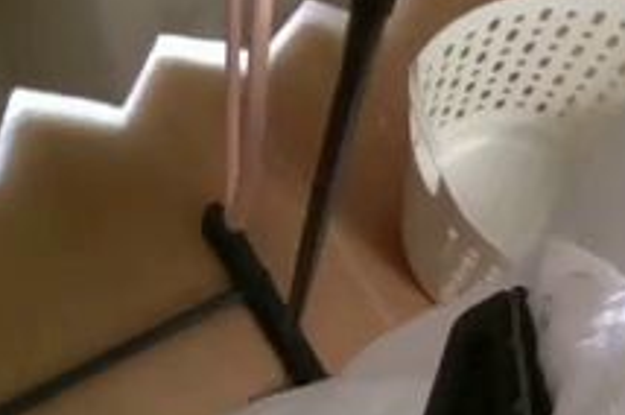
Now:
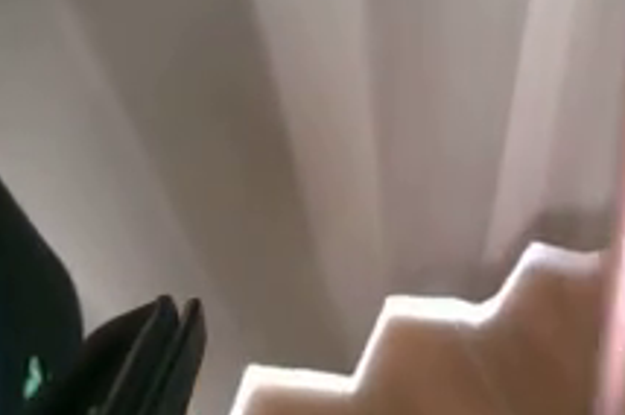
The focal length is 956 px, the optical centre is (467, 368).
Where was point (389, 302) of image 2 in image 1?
[160, 41]
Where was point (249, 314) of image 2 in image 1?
[13, 37]
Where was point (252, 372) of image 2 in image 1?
[19, 96]
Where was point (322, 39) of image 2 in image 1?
out of view
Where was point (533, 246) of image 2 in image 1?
[306, 3]
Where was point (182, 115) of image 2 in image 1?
out of view
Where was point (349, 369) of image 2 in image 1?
[118, 101]
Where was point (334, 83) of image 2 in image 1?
out of view
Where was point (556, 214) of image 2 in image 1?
out of view
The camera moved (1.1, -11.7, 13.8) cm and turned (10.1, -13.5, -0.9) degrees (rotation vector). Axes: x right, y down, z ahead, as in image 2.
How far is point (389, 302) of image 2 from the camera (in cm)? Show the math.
Same point in image 1: (160, 41)
Lens distortion: small
With the camera's turn undone = (160, 41) rotated by (-10.1, 13.5, 0.9) degrees = (406, 228)
Shift in y = 228 − 302 = -74 px
Pixels from centre = 228 − 368 = -140 px
Depth = (focal length × move down − pixels from centre × move ahead) ÷ shift = (956 × (-11.7) − (-140) × 13.8) ÷ (-74) = (-11185.2 − (-1932)) ÷ (-74) = -9253.2 ÷ (-74) = 125.0 cm
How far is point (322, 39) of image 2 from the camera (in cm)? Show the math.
Same point in image 1: out of view, so can't triangulate
Depth ≈ 76.2 cm
